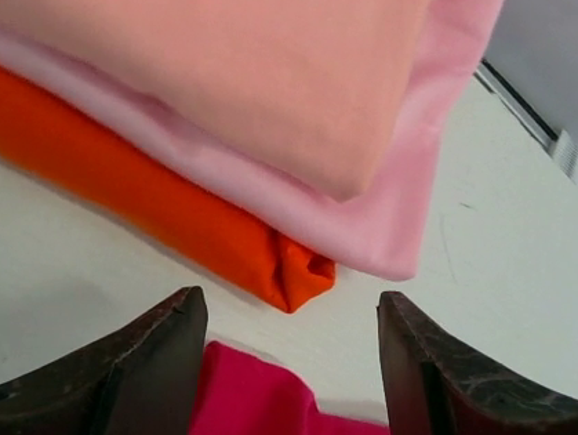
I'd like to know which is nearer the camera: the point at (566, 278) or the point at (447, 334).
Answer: the point at (447, 334)
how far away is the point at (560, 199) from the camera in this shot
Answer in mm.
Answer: 373 millimeters
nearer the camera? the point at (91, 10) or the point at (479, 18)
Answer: the point at (91, 10)
